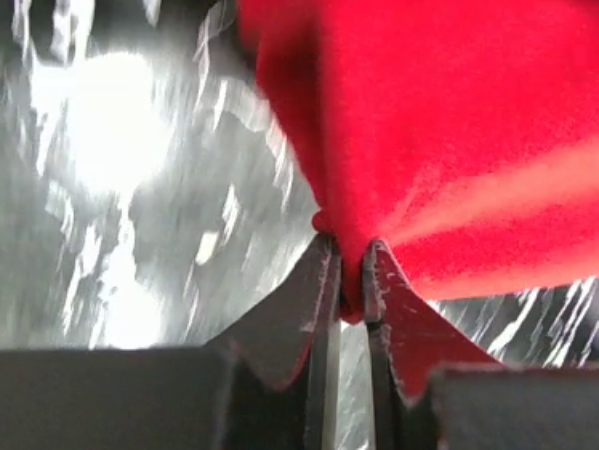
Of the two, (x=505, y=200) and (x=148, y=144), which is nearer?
(x=505, y=200)

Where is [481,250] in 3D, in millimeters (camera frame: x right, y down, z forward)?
(53, 8, 179)

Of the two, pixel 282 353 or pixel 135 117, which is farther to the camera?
pixel 135 117

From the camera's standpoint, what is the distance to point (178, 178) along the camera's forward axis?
215 mm

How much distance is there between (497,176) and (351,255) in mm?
56

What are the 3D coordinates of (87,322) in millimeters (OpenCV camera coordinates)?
(-75, 34, 233)

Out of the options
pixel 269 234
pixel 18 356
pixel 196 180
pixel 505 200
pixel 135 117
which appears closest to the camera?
pixel 18 356

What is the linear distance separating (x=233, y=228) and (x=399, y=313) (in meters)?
0.146

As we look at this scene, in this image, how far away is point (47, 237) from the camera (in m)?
0.207

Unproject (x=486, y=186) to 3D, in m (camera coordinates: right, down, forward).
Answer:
(0.051, -0.010, 0.168)

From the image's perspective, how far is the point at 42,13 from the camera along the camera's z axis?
168 mm

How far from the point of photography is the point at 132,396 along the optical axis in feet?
0.129

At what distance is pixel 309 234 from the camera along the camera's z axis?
0.257 m

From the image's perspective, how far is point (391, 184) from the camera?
151 mm

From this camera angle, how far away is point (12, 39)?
169 mm

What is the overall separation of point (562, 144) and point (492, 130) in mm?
30

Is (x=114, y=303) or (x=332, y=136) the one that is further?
(x=114, y=303)

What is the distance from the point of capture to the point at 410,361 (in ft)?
0.259

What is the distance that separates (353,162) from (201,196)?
8.8cm

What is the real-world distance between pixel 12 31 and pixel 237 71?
0.065m

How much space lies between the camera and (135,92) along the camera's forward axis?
0.628 feet

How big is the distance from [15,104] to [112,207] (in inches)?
1.80

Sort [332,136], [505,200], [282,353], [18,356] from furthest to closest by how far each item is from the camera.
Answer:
1. [505,200]
2. [332,136]
3. [282,353]
4. [18,356]
